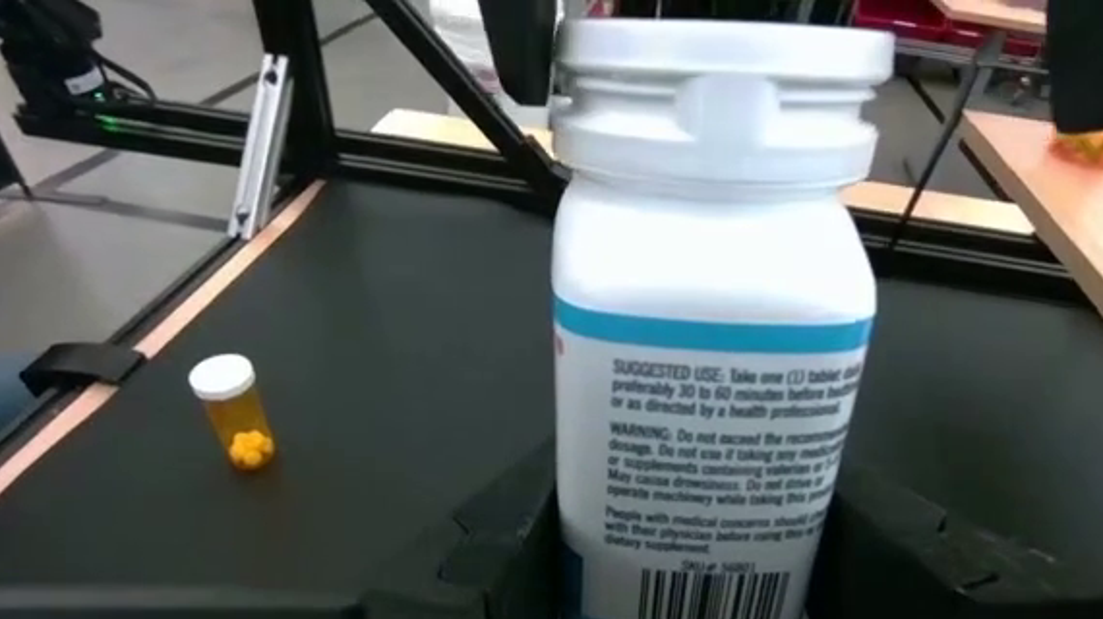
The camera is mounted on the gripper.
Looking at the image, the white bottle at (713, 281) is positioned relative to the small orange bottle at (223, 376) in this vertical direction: up.
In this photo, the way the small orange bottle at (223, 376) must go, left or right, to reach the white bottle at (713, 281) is right.
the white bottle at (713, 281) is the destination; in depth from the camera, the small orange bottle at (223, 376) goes closer
